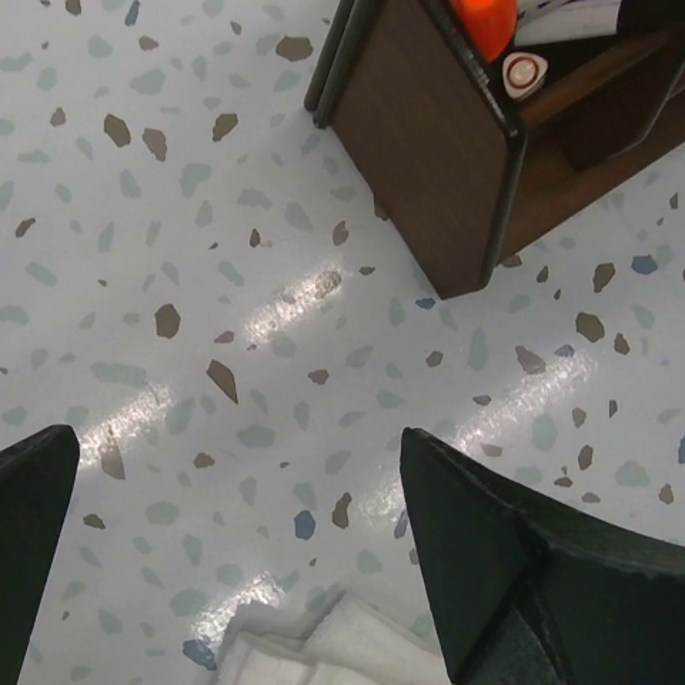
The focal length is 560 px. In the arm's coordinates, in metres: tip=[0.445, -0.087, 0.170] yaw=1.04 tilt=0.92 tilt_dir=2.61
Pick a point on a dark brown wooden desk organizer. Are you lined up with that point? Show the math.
Dark brown wooden desk organizer: at (473, 170)
Going straight down, the gripper lands at: (248, 412)
Error right in the image ≈ 0.088 m
Error up in the image ≈ 0.097 m
Image right, in the arm's axes = (cos(yaw), sin(yaw)) = (cos(1.04), sin(1.04)) = (0.506, 0.862)
Image up, in the arm's axes = (-sin(yaw), cos(yaw)) = (-0.862, 0.506)
Move = error right * image right + error up * image up = 0.088 * (0.506, 0.862) + 0.097 * (-0.862, 0.506) = (-0.039, 0.125) m
Target = tip + move = (0.445, -0.087) + (-0.039, 0.125) = (0.406, 0.038) m
Length of the move = sqrt((-0.039)^2 + 0.125^2) = 0.131 m
Lined up (within 0.02 m)? 0.131 >= 0.02, so no
